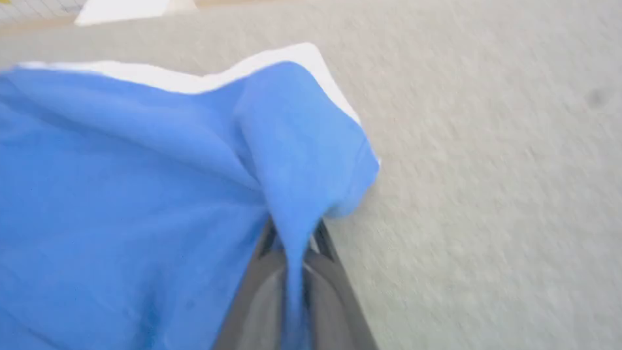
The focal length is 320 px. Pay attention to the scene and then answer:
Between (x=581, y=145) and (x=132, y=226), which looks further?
(x=581, y=145)

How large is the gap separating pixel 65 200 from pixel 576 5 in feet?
1.168

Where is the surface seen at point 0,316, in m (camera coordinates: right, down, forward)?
(-0.152, 0.070, 0.141)

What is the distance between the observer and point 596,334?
0.134 meters

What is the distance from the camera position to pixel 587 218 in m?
0.156

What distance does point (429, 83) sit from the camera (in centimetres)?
20.4

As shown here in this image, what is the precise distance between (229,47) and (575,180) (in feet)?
0.751

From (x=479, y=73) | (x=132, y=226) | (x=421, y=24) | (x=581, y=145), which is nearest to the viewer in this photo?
(x=132, y=226)

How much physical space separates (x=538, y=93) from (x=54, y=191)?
11.17 inches

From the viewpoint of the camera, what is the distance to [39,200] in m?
0.171

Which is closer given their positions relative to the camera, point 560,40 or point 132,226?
point 132,226

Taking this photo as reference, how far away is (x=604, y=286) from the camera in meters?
0.142

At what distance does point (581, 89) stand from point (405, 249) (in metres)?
0.142

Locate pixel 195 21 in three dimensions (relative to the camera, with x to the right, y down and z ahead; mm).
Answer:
(-98, -132, 269)

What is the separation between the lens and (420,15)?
0.240 meters

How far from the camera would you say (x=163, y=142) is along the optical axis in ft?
0.528

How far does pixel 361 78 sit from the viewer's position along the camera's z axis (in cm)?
21.1

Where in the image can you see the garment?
(95, 207)
